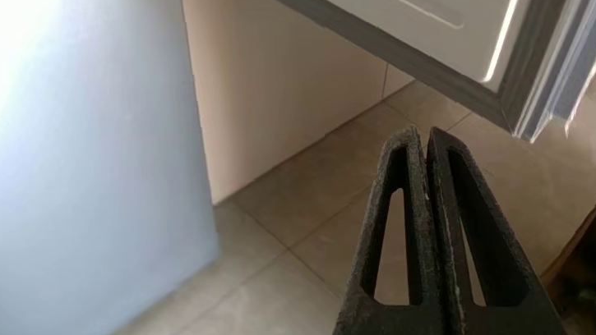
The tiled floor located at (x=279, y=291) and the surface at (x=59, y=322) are 424 millimeters apart.
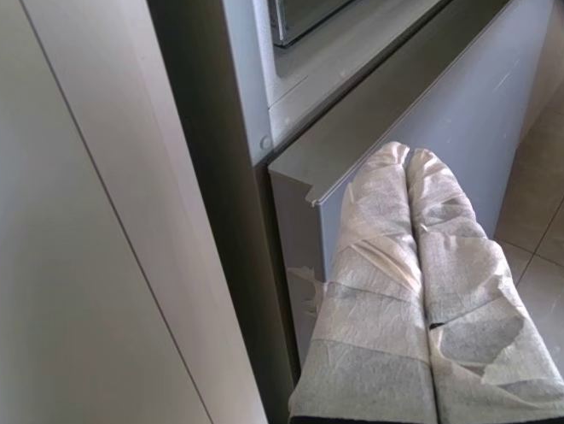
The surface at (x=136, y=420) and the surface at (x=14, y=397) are 137 millimeters apart.
